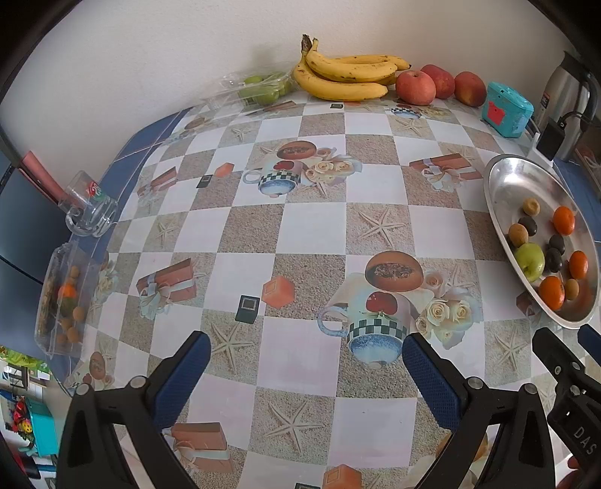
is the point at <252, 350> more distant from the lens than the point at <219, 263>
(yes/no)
No.
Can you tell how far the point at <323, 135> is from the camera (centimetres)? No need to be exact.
28 cm.
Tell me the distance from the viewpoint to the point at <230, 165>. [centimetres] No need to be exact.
29 cm.
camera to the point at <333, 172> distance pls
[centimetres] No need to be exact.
25 cm.
